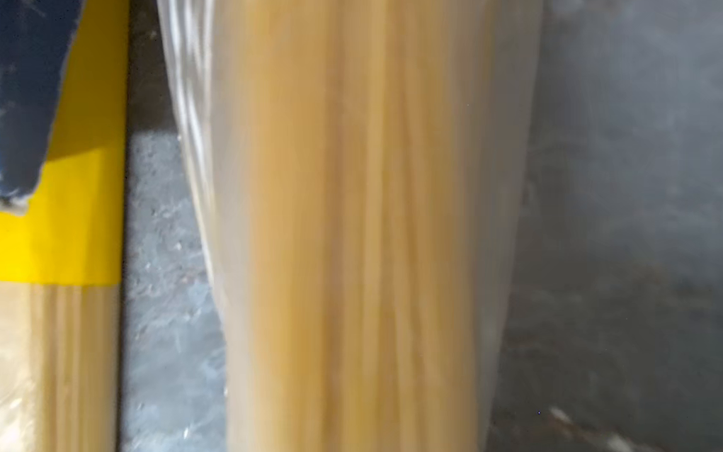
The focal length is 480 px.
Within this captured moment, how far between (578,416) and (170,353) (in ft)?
0.386

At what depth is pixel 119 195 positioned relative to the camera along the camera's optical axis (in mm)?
158

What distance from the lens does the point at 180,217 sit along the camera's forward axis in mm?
149

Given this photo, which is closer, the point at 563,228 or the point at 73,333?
the point at 563,228

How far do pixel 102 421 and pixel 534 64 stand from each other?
0.157m

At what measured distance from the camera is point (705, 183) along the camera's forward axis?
85 mm

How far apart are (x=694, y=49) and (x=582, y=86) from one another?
0.062 ft

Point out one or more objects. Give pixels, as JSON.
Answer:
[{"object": "bag", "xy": [365, 295]}]

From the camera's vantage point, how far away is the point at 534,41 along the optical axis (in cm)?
10.1

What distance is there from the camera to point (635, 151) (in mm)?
91

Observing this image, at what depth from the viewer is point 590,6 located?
0.097m

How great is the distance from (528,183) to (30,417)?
0.497ft

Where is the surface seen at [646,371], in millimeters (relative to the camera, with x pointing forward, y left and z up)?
(86, -54, -26)

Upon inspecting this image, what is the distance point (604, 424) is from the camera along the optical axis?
0.290 feet

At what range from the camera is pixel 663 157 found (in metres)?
0.088

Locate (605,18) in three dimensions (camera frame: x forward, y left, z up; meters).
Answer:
(0.095, -0.048, 0.037)

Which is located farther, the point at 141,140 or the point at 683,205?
the point at 141,140
